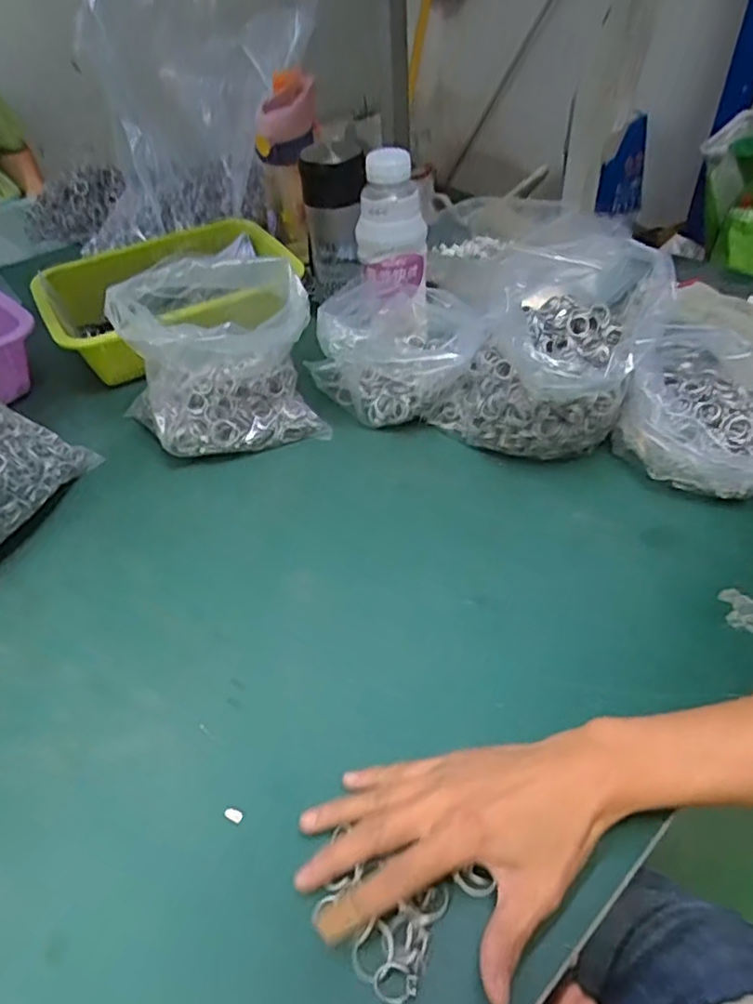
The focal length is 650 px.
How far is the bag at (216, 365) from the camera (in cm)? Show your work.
Opposite edges: (104, 315), (309, 315)
Actual size ≈ 18.1 cm
Size in pixels = 309 - 104 = 205 px
Depth = focal length × actual size / size in pixels = 650 × 18.1 / 205 = 57.4 cm
